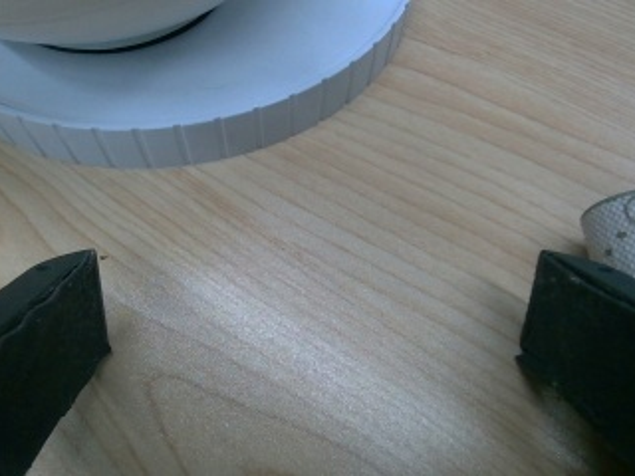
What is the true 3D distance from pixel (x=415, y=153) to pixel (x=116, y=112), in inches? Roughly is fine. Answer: 3 inches.
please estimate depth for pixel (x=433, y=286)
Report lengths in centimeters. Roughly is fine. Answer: 10 centimeters.
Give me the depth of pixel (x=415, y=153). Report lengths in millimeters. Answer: 123 millimeters.
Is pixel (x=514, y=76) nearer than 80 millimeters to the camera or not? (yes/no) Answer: No.
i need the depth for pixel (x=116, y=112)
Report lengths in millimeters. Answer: 107 millimeters.
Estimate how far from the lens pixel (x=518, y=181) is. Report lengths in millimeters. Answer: 121 millimeters.
